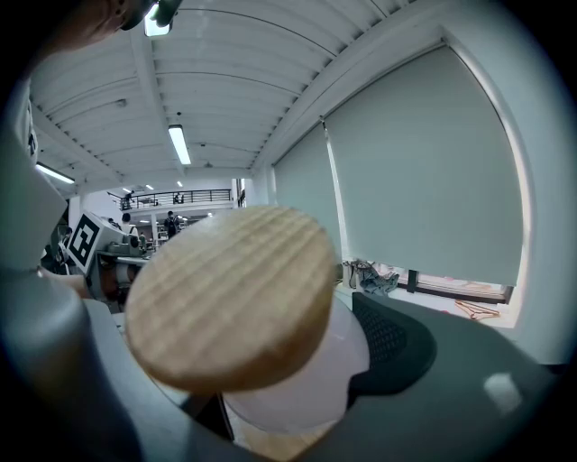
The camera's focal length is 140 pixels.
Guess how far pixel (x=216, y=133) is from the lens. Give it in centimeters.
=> Pixel (x=216, y=133) sits about 206.0 centimeters away.
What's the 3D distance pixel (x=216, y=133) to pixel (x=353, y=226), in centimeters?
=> Roughly 280.3 centimeters.
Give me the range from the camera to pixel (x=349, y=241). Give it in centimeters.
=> 160.0 centimeters.
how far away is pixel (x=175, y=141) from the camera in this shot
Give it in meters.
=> Close to 1.493 meters.
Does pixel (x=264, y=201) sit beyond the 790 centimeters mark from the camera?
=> no
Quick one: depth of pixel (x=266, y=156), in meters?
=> Estimated at 2.864 meters.
